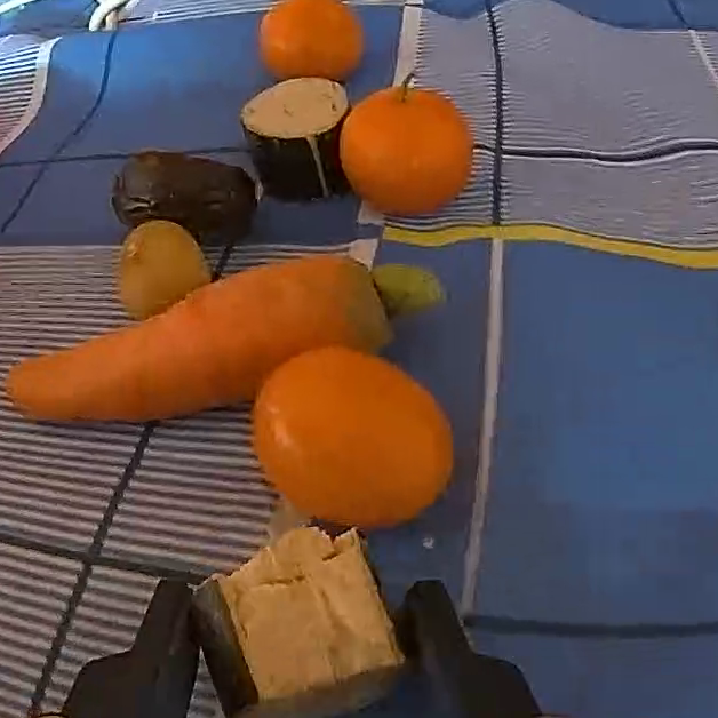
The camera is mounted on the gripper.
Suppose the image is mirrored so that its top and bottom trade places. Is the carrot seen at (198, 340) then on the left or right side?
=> left
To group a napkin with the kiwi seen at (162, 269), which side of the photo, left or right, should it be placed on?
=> left
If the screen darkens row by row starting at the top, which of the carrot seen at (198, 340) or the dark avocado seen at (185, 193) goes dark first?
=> the dark avocado
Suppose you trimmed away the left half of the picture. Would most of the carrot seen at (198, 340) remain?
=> no
